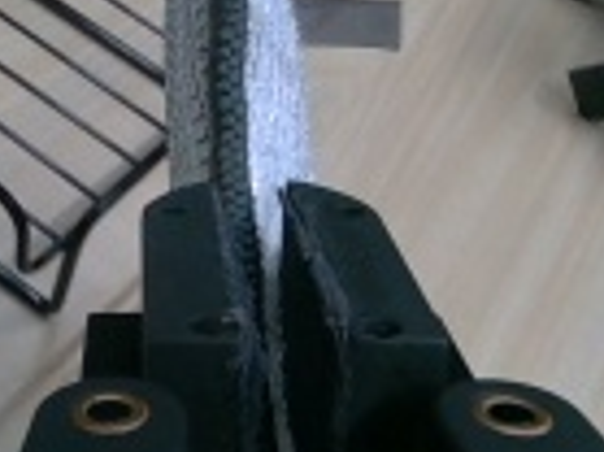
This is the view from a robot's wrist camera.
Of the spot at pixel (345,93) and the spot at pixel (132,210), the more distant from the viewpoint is the spot at pixel (345,93).
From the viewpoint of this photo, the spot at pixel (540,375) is 31.1 cm away.
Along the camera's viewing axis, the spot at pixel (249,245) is 10.6 cm out.
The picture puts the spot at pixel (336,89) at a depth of 36.8 cm.
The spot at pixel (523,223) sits 35.7 cm from the camera.
